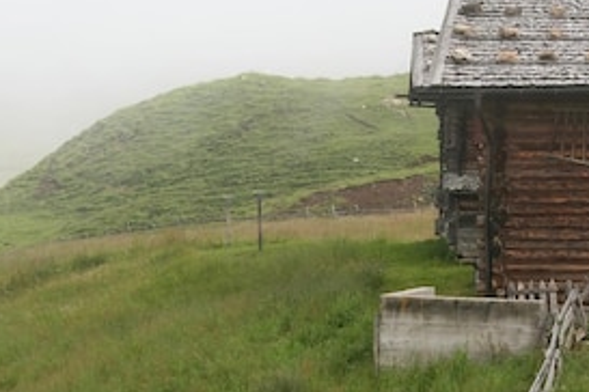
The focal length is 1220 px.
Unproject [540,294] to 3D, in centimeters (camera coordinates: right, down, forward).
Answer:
(493, 196, 2413)

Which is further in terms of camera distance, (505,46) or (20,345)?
(20,345)

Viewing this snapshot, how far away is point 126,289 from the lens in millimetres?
34382

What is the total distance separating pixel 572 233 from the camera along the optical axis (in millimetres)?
24915

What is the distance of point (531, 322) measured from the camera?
71.5ft

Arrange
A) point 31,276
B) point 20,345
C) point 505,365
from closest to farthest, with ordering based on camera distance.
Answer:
1. point 505,365
2. point 20,345
3. point 31,276

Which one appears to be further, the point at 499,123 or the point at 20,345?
the point at 20,345

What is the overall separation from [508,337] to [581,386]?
2484 mm

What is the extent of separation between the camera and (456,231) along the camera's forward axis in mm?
33171

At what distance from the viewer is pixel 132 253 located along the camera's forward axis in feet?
138

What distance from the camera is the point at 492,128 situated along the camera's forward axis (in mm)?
25104

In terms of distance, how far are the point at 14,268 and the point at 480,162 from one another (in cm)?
2091

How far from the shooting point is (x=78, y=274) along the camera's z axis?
39.9 meters

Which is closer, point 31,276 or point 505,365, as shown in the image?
point 505,365

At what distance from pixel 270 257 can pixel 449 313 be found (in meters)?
12.7

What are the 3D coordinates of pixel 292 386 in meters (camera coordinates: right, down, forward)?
(-0.04, 3.34, 21.17)

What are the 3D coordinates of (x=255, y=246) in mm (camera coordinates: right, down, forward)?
(-1239, 1632, 39192)

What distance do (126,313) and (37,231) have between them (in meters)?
49.2

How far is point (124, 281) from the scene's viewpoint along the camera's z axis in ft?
119

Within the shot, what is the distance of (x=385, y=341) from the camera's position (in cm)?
2244

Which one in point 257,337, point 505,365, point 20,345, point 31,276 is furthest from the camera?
point 31,276

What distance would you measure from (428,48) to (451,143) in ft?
9.37

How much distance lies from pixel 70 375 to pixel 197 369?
3.76 meters
